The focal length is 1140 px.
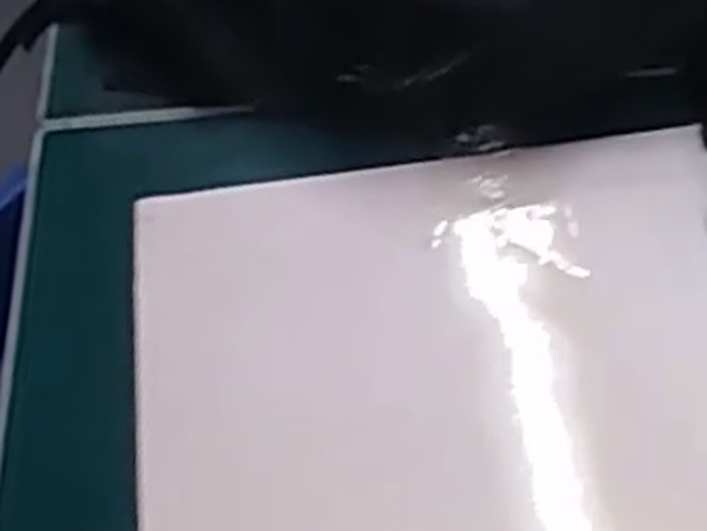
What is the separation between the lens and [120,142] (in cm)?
39.7

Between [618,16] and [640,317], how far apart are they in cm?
10.3

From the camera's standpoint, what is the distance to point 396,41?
37.4cm

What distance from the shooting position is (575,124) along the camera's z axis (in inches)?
15.13

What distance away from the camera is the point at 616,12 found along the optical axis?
0.372 metres

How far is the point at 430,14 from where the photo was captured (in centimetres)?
36.7

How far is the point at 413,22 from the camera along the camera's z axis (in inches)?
14.52

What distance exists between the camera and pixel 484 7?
36.5cm

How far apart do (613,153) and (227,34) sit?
0.447 ft

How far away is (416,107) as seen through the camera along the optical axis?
1.259 feet

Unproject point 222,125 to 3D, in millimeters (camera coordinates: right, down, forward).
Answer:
(-44, -48, 394)

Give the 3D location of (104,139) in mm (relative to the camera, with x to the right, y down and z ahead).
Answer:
(-83, -43, 396)

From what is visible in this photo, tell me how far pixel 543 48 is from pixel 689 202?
0.234 ft

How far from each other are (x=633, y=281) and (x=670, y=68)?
8.3 cm

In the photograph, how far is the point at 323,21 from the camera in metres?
0.375

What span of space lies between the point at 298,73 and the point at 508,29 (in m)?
0.072

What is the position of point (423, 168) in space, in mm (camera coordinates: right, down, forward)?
(23, -32, 375)

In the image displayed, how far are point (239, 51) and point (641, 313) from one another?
0.526 feet
